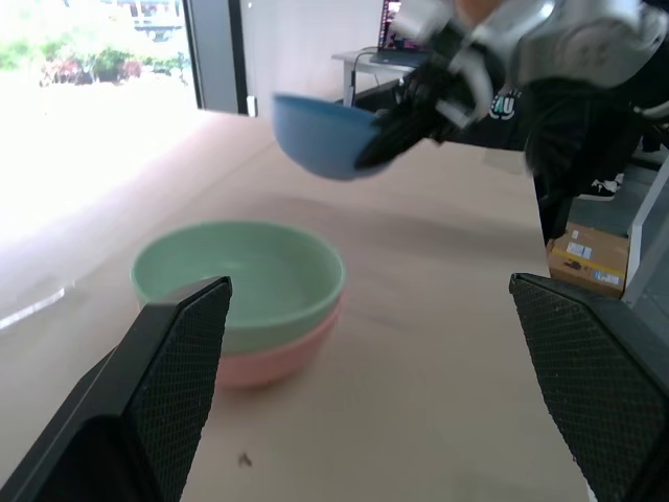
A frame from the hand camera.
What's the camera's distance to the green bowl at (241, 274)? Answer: 32.1 cm.
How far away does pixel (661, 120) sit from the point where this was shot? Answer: 34.7 cm.
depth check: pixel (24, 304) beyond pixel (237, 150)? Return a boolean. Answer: False
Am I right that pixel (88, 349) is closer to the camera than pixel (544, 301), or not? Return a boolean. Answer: False
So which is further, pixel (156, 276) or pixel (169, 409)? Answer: Pixel (156, 276).
